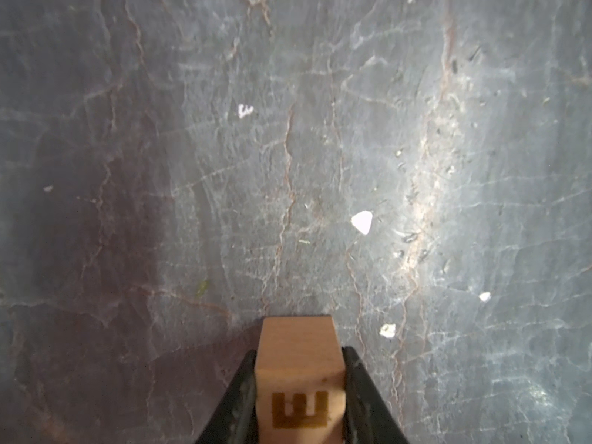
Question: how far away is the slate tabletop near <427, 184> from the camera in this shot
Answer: 9.6 centimetres

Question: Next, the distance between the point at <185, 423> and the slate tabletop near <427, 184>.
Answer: 14.8 centimetres

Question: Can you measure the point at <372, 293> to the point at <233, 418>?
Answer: 6.7 centimetres

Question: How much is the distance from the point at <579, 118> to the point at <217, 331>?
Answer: 16.3 centimetres

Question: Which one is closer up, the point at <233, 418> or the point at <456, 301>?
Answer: the point at <233, 418>

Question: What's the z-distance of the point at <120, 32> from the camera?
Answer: 8.5 centimetres

